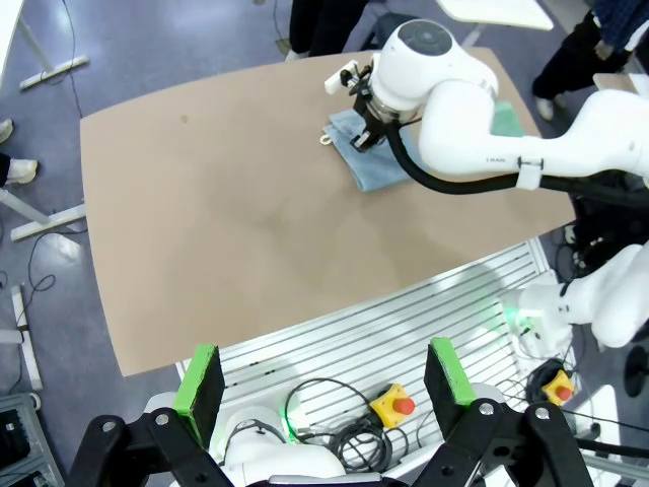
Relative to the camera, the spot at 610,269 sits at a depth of 62.0 cm.
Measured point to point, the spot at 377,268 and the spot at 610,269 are 52.6 cm apart.
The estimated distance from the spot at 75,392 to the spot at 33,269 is 62.1 cm.
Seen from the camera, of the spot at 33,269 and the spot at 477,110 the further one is the spot at 33,269.
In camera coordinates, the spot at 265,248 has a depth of 71.9 cm.
